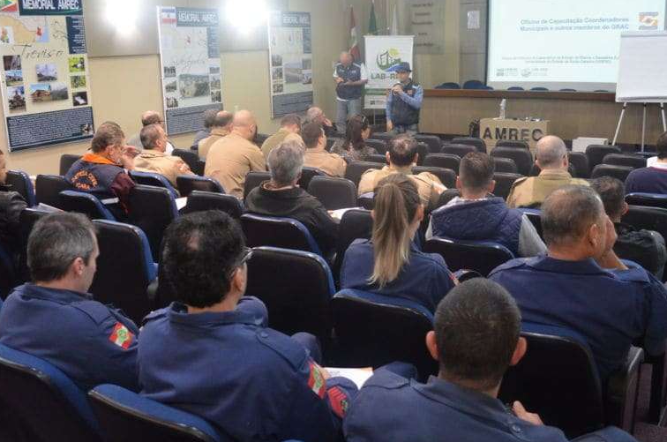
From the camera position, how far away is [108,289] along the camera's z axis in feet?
11.0

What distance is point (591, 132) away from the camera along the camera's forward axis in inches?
374

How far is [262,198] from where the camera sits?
3.72 metres

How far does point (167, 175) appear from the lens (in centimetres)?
527

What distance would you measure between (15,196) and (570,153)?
460 centimetres

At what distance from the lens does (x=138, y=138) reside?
22.8 ft

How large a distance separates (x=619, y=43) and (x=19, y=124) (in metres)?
7.60

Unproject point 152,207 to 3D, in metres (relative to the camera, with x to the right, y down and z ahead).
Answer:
(-1.12, -0.08, 4.22)

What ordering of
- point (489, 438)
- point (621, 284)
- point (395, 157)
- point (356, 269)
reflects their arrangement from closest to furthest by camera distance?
point (489, 438), point (621, 284), point (356, 269), point (395, 157)

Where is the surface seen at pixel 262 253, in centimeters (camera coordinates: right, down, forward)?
(-28, 13, 271)

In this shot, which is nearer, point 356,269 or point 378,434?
point 378,434

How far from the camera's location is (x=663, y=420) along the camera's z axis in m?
3.00

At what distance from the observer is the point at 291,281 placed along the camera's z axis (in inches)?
108

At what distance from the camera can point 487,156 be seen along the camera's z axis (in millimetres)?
3429

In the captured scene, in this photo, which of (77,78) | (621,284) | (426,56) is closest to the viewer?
(621,284)

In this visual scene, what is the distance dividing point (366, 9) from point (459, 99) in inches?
123

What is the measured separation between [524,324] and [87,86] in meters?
6.74

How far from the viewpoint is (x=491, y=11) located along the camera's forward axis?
10732 mm

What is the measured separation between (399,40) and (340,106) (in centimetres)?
141

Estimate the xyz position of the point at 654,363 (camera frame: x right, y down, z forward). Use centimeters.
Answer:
(136, 61, 290)

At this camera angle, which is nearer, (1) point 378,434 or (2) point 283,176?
(1) point 378,434

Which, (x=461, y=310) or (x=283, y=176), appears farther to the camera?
(x=283, y=176)

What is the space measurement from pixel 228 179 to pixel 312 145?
74 centimetres
